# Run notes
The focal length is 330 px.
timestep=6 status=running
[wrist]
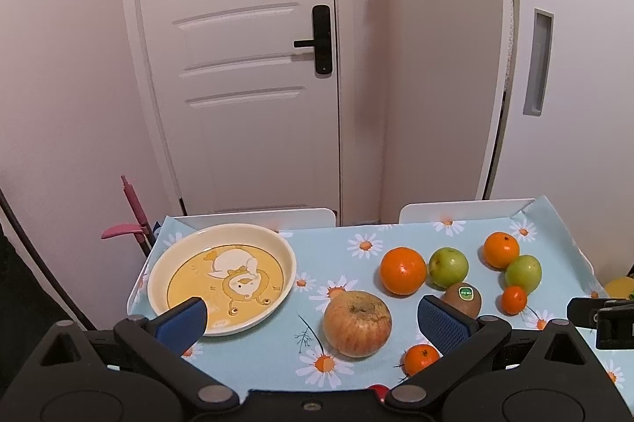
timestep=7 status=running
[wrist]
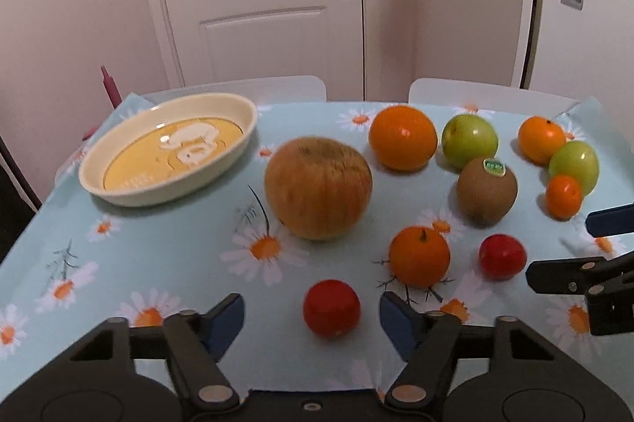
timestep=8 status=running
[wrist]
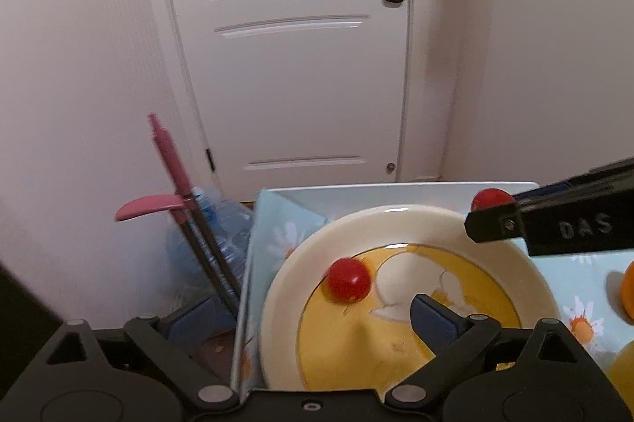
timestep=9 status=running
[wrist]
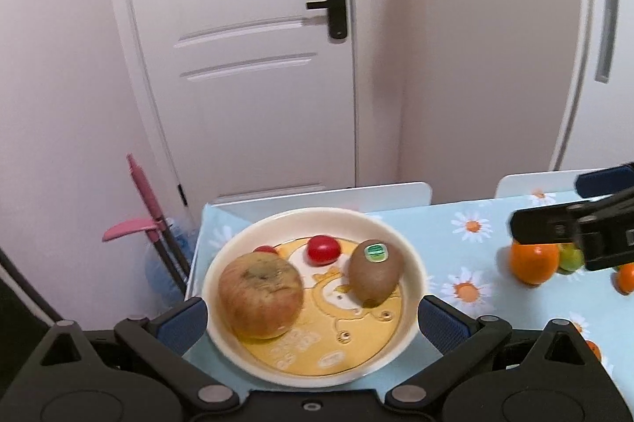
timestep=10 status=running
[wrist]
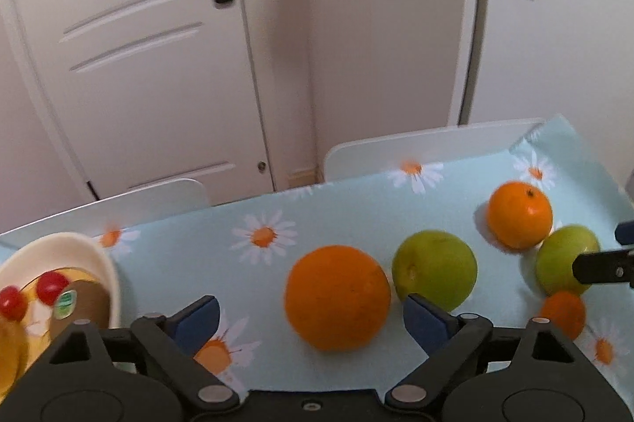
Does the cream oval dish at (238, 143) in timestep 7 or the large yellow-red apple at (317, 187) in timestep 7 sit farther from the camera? It's the cream oval dish.
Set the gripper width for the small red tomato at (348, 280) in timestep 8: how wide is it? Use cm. Just about 3.2 cm.
